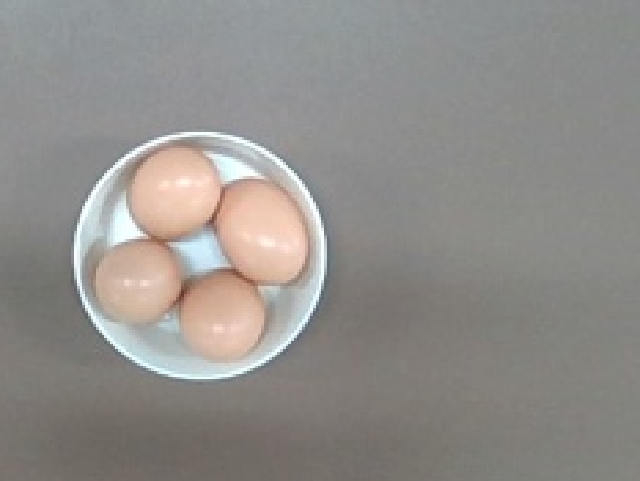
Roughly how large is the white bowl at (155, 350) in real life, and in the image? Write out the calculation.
Physical size ~ 12.1 cm
Opposite edges: (75, 256), (325, 256)
Size in pixels = 325 - 75 = 250 px
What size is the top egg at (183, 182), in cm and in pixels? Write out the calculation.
Physical size ~ 4.5 cm
Opposite edges: (140, 226), (208, 158)
Size in pixels = sqrt((208 - 140)**2 + (226 - 158)**2) = 96 px
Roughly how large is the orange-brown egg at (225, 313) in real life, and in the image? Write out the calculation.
Physical size ~ 4.2 cm
Opposite edges: (191, 348), (253, 286)
Size in pixels = sqrt((253 - 191)**2 + (348 - 286)**2) = 88 px
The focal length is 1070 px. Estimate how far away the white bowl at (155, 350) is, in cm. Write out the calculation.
Depth = focal length * physical size / size in pixels = 1070 * 12.1 / 250 = 51.8 cm
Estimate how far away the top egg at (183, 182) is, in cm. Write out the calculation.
Depth = focal length * physical size / size in pixels = 1070 * 4.5 / 96 = 50.2 cm
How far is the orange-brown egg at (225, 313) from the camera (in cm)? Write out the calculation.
Depth = focal length * physical size / size in pixels = 1070 * 4.2 / 88 = 51.1 cm
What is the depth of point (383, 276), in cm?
55.1
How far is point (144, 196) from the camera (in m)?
0.502
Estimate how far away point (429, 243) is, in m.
0.546
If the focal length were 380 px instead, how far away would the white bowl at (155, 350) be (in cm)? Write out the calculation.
Depth = focal length * physical size / size in pixels = 380 * 12.1 / 250 = 18.4 cm
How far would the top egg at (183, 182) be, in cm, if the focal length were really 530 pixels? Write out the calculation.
Depth = focal length * physical size / size in pixels = 530 * 4.5 / 96 = 24.8 cm
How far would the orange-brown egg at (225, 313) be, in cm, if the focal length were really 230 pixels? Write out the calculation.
Depth = focal length * physical size / size in pixels = 230 * 4.2 / 88 = 11.0 cm
